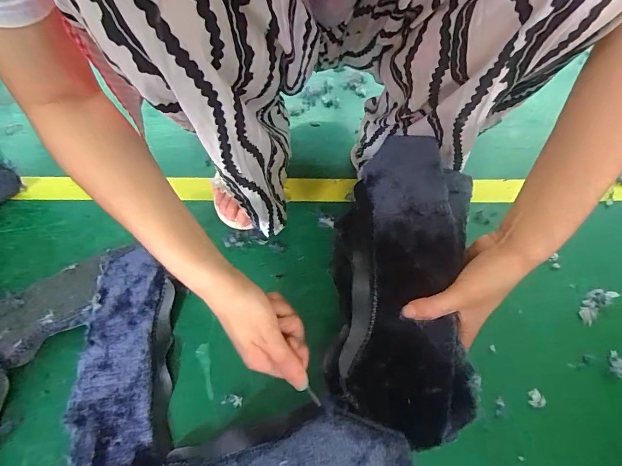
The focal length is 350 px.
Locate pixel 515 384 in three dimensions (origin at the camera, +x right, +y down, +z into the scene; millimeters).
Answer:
(259, 191, 439)

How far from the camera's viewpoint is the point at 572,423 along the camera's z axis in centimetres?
41.3

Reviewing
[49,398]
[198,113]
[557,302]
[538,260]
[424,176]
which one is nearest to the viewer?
[198,113]

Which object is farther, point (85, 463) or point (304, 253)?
point (304, 253)

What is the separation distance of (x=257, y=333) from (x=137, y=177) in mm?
178

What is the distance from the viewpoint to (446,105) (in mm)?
298

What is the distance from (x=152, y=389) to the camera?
418 mm

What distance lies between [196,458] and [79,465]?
123mm

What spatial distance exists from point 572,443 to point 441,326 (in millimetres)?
268

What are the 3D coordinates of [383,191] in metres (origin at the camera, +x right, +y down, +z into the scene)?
(0.076, -0.043, 0.367)

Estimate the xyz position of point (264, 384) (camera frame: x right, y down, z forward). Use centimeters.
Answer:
(-5.8, 18.8, 43.7)

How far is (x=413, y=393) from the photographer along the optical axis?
299 mm

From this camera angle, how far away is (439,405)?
29.1cm

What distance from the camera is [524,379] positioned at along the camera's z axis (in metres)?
0.443

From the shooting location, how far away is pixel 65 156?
30.9 cm

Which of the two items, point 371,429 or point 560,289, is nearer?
point 371,429

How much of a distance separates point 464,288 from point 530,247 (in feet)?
0.203

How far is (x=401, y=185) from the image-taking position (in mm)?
360

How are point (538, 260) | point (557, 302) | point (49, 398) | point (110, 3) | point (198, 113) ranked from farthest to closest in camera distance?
point (557, 302) > point (49, 398) > point (538, 260) > point (198, 113) > point (110, 3)

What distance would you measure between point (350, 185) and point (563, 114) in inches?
13.10

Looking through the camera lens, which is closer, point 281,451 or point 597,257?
point 281,451

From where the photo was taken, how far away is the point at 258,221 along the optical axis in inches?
17.27

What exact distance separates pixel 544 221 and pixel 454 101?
121 millimetres
